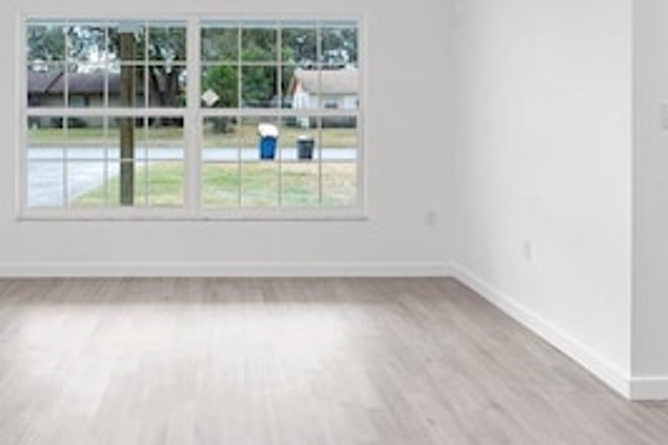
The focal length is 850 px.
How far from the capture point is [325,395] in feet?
13.0

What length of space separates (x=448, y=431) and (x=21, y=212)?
158 inches

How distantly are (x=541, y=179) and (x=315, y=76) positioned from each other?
223cm

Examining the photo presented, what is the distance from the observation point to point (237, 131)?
21.7 ft

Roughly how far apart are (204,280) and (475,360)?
2.45m

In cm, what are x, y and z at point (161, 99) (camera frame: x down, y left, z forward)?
(-97, 136, 648)

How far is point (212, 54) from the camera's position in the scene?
255 inches

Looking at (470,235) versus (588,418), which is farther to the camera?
(470,235)

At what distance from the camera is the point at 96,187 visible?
6449 millimetres

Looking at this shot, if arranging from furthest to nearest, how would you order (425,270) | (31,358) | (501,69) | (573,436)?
(425,270) > (501,69) > (31,358) > (573,436)

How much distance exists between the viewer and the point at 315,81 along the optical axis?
21.8 ft

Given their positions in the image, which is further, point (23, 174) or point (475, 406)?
point (23, 174)

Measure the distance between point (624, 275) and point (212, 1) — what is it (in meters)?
3.65

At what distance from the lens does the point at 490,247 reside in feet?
19.6

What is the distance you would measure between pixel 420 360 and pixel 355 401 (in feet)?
2.42

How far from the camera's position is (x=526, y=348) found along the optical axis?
4877 mm

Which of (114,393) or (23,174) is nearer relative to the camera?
(114,393)

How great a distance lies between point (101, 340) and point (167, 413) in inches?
47.3

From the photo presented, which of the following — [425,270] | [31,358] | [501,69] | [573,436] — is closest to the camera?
[573,436]

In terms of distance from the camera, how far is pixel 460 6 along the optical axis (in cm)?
638

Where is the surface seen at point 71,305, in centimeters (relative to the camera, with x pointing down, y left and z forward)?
(54, 173, 549)

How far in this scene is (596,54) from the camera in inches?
170

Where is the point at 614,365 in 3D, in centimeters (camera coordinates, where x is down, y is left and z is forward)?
(64, -128, 428)
